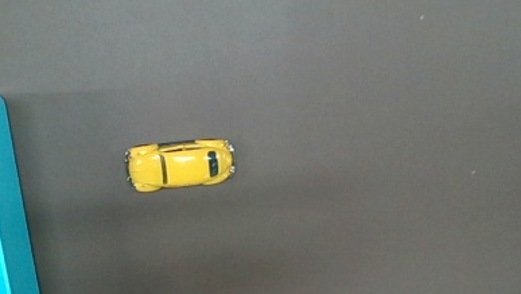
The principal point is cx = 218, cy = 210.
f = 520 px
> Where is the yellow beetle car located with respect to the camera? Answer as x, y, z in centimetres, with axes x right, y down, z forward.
(-2.9, -4.6, 51.9)
